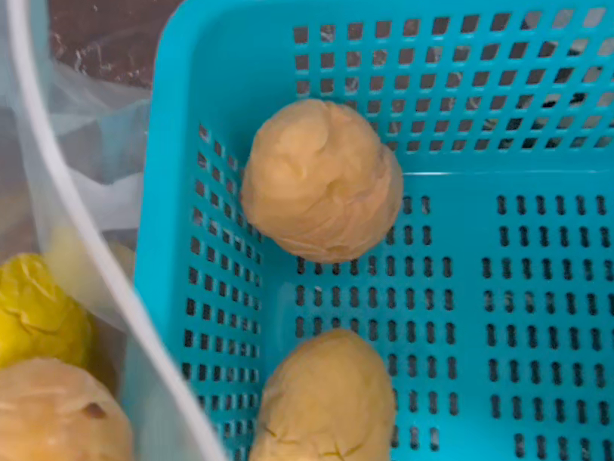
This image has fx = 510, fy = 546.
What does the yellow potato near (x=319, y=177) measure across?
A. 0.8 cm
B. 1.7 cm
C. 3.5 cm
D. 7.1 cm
D
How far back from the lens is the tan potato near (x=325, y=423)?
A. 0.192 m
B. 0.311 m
A
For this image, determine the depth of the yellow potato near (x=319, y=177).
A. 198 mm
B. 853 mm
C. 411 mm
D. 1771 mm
A
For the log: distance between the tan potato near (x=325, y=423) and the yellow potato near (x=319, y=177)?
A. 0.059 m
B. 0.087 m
B
